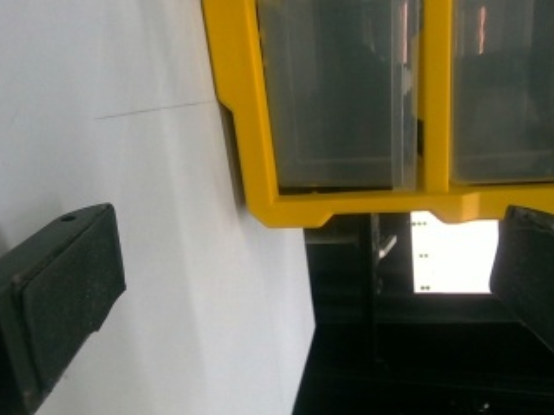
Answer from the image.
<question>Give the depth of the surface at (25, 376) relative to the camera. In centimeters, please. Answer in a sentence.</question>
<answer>The surface at (25, 376) sits 5.6 cm from the camera.</answer>
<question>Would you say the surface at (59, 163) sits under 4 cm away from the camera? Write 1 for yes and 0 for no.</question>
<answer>0</answer>
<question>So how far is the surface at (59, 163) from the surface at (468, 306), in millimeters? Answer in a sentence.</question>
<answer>The 3D distance between the surface at (59, 163) and the surface at (468, 306) comes to 1294 mm.</answer>
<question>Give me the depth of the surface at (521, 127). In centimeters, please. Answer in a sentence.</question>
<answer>In this image, the depth of the surface at (521, 127) is roughly 18.6 cm.</answer>
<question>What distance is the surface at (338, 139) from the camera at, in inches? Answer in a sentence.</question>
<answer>Relative to the camera, the surface at (338, 139) sits at a depth of 8.3 in.</answer>
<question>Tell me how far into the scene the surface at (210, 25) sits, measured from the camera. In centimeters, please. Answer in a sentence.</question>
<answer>Seen from the camera, the surface at (210, 25) lies at a depth of 19.4 cm.</answer>
